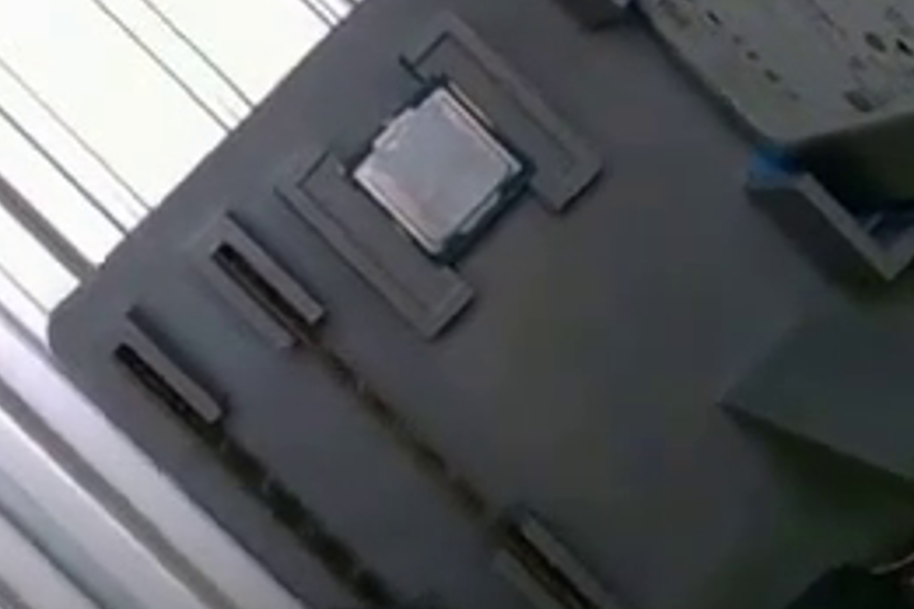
How wide is the square silver processor chip from the gripper's point of view? Answer in mm. Leave out the unit.
35
Camera distance of the square silver processor chip? Answer in mm. Leave out the unit.
356
